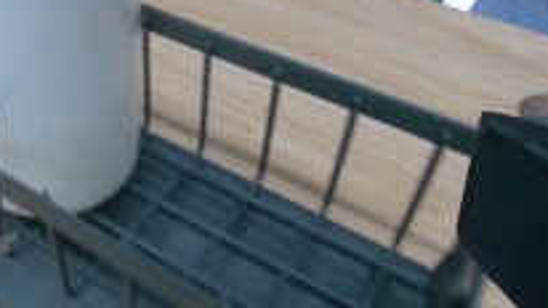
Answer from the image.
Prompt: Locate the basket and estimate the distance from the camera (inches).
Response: x=275, y=258, 8.6 inches

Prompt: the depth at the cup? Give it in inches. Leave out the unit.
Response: 5.4

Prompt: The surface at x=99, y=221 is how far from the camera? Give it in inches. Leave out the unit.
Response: 8.3

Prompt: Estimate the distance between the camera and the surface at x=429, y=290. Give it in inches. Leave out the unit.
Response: 8.5

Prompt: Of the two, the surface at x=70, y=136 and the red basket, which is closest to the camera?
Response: not in the image

